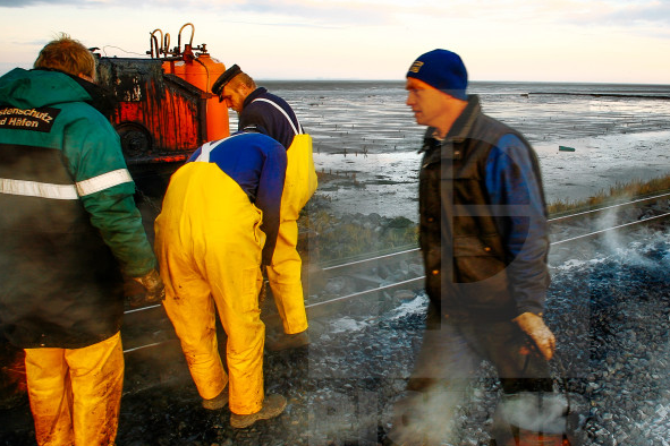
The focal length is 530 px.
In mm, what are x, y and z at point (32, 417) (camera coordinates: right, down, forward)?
(-1838, 1220, 3882)

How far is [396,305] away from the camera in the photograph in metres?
5.24

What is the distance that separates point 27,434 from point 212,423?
1.05 meters

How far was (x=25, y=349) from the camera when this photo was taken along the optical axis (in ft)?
9.84

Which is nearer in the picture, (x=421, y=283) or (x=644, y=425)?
(x=644, y=425)

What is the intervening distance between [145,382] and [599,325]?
3.65 m

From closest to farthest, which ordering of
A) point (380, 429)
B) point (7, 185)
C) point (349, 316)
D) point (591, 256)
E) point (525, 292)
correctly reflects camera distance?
1. point (525, 292)
2. point (7, 185)
3. point (380, 429)
4. point (349, 316)
5. point (591, 256)

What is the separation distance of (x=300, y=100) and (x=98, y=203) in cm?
6540

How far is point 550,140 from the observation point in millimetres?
23291

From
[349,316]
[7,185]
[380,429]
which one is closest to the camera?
[7,185]

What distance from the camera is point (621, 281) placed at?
5.42 metres

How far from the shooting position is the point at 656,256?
243 inches

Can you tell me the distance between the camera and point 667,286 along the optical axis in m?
5.17

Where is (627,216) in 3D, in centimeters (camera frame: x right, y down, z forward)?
(492, -10, 822)

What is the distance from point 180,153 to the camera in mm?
7813

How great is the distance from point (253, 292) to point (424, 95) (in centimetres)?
155

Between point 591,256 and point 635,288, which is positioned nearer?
point 635,288

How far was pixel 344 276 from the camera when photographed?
613cm

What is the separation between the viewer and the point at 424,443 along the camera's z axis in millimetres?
2561

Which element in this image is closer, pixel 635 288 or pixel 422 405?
pixel 422 405

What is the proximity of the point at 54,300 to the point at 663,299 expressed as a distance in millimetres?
5013

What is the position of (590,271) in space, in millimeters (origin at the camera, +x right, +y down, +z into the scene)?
(2966, 571, 5785)

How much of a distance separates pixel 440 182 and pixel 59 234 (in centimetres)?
183
